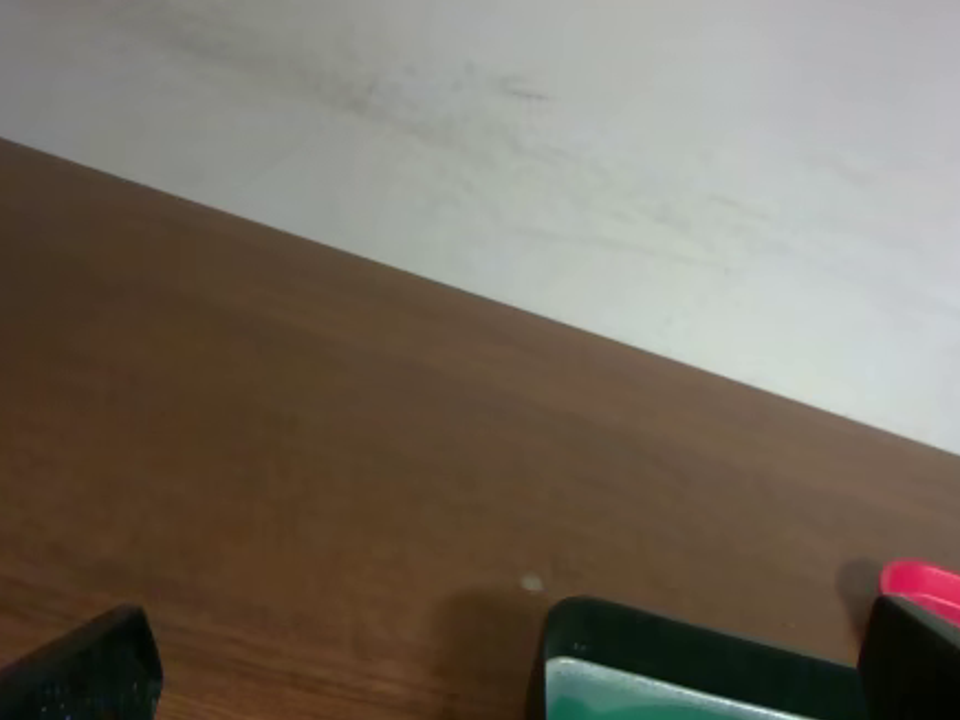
To center the dark green tray located at (696, 699) on the tool axis, the gripper moves 8 cm to the right and 18 cm down.
Along the tool axis, the dark green tray located at (696, 699) sits beyond the tool tip by 15 cm.
